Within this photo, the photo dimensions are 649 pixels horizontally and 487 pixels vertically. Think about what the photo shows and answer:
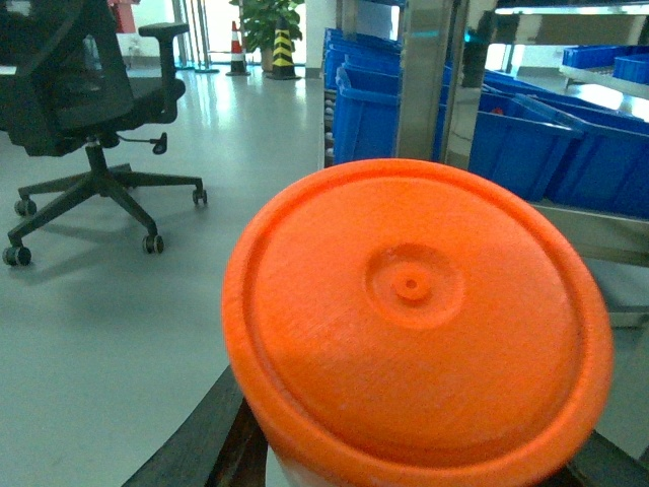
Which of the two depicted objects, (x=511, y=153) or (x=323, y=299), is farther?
(x=511, y=153)

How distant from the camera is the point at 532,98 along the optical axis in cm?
102.0

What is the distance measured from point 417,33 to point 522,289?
0.659m

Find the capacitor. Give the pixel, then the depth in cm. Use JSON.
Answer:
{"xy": [416, 324], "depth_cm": 6.1}

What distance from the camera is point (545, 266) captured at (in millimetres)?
63

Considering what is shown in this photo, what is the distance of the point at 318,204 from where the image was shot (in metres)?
0.064

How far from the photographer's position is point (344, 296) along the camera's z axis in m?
0.061

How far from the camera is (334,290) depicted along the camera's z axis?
0.201 feet

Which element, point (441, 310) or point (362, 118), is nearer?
point (441, 310)

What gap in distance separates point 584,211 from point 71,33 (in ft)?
4.124

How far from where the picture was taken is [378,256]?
62 mm

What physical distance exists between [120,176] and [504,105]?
48.70 inches

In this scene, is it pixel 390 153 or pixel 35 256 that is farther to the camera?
pixel 35 256

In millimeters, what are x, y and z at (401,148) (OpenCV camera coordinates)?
(120, -178, 704)

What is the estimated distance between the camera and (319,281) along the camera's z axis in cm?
6.1

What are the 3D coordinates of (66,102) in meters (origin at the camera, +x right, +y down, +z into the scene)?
(-0.691, -0.389, 1.059)

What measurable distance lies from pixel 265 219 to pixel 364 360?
0.026 meters

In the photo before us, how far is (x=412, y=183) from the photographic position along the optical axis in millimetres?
66
